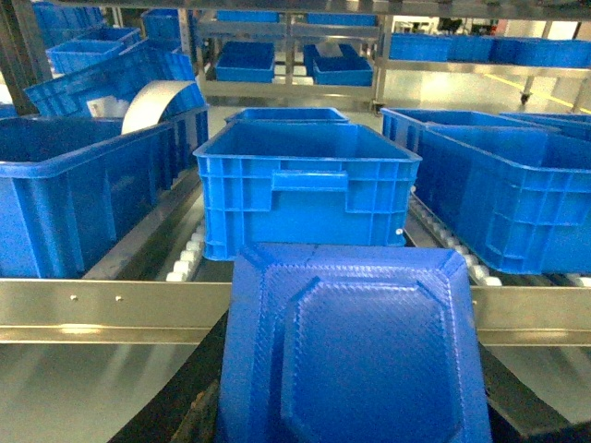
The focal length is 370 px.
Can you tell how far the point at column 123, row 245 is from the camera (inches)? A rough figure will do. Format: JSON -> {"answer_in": 22}
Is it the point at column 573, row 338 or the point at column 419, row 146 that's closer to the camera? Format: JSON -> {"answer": "point at column 573, row 338"}
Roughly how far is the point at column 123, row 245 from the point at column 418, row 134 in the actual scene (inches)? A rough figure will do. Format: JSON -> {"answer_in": 28}
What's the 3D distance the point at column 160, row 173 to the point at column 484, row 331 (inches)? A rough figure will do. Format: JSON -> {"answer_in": 27}
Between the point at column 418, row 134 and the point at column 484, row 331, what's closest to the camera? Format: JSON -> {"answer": "point at column 484, row 331"}
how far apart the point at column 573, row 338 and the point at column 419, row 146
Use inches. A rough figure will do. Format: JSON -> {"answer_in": 21}
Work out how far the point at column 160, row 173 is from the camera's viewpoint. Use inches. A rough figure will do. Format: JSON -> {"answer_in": 32}
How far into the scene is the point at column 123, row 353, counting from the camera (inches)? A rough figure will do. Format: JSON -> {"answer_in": 33}
